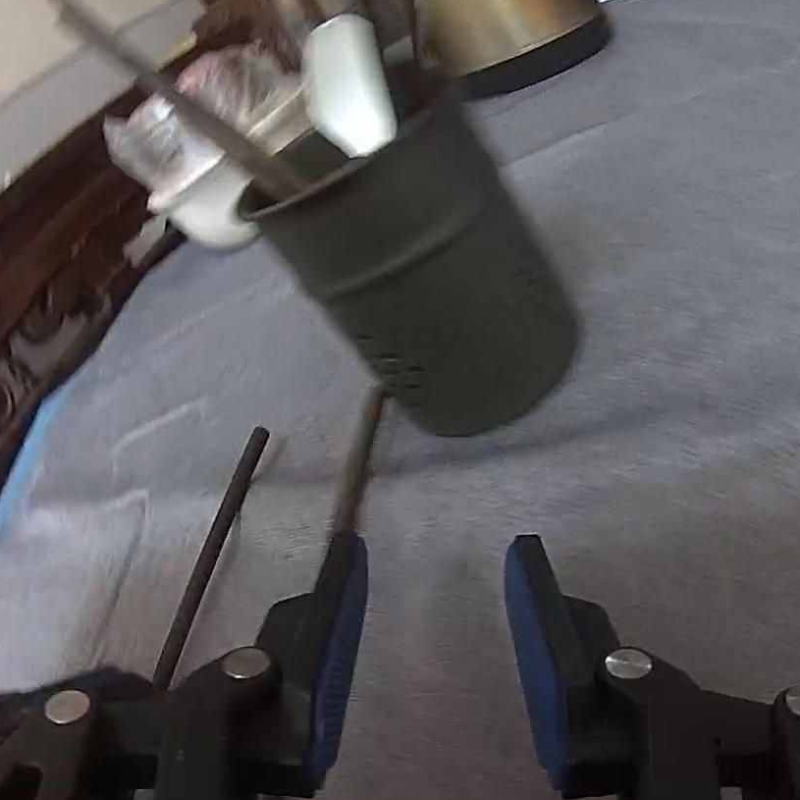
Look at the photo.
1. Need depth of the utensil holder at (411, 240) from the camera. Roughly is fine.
15 cm.
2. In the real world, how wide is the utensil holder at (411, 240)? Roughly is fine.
6 cm.
